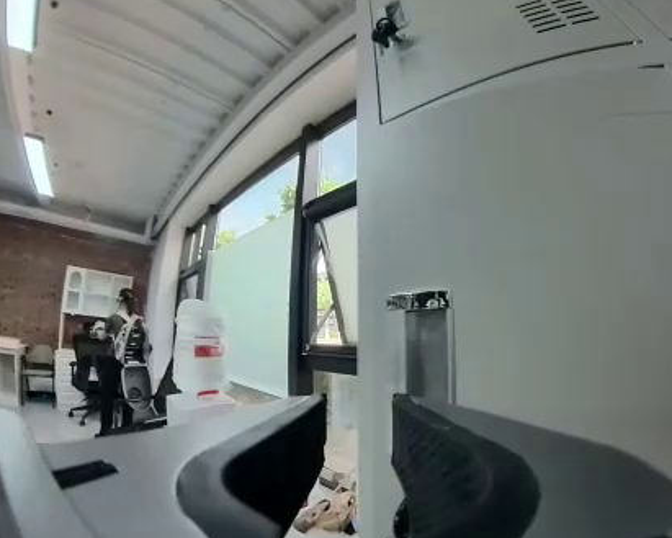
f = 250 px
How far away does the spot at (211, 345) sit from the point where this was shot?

1.12 metres

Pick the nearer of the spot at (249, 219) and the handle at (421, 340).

the handle at (421, 340)

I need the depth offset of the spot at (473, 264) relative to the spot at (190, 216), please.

-2.83 metres

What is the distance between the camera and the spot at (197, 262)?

2.80 metres

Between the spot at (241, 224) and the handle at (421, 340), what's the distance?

2.30 metres

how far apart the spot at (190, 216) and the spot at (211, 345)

2.48 metres

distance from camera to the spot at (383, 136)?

0.22 metres

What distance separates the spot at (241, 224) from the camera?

2.21 metres

